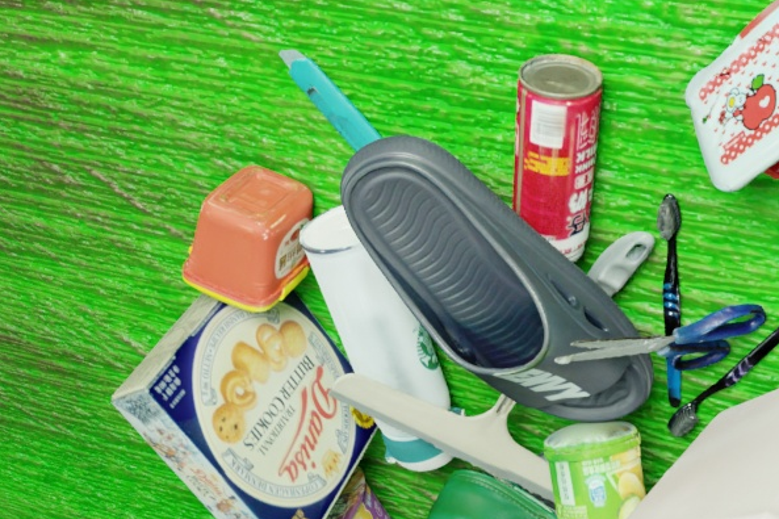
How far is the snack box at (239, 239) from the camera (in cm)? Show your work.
Edge pixels: (274, 171), (232, 306)
Real size across the line of sight: about 10.5 cm
Apparent size = sqrt((274 - 232)^2 + (306 - 171)^2) = 141 px
Focal length: about 1210 px
Distance = focal length * real size / apparent size = 1210 * 10.5 / 141 = 90.1 cm
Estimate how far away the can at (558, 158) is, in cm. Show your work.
Edge pixels: (583, 58), (564, 255)
Real size across the line of sight: about 12.9 cm
Apparent size = sqrt((583 - 564)^2 + (255 - 58)^2) = 198 px
Distance = focal length * real size / apparent size = 1210 * 12.9 / 198 = 78.8 cm
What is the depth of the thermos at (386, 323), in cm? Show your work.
Edge pixels: (331, 207), (436, 469)
Real size across the line of sight: about 21.9 cm
Apparent size = sqrt((436 - 331)^2 + (469 - 207)^2) = 282 px
Distance = focal length * real size / apparent size = 1210 * 21.9 / 282 = 94.0 cm
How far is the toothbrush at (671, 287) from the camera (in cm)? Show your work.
Edge pixels: (669, 194), (669, 401)
Real size across the line of sight: about 14.7 cm
Apparent size = 401 - 194 = 207 px
Distance = focal length * real size / apparent size = 1210 * 14.7 / 207 = 85.9 cm
